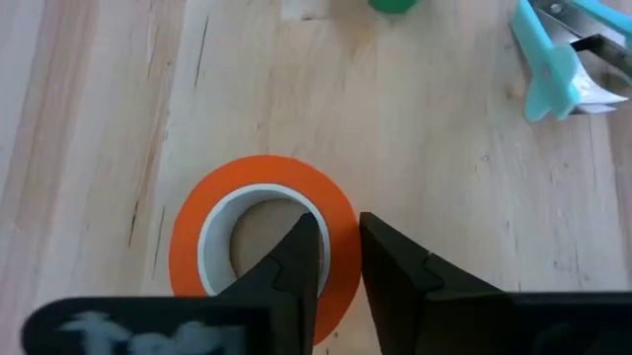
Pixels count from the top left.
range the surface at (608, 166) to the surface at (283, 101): 5.0 in.
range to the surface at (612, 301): 1.4 in.
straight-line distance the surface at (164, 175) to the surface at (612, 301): 5.4 in.
